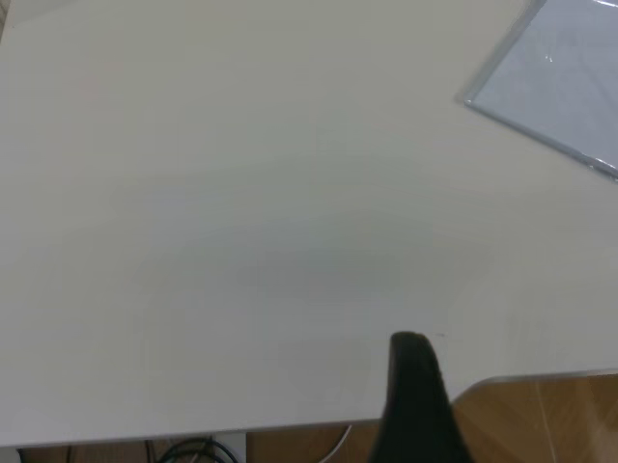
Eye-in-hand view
1. Give me the depth of the bag near <559, 88>.
~564 mm
2. Depth reading at the surface at <602, 142>?
~540 mm
3. In this image, is the surface at <100, 367> over 900 mm away from the camera? Yes or no?
no
4. Judging from the image, how far is the surface at <422, 322> from the bag near <559, 88>?
~270 mm
5. How far is it from the surface at <511, 308> over to the surface at <55, 402>?
~364 mm
6. How far into the scene is the surface at <544, 307>, counting from the camera?
~478 mm
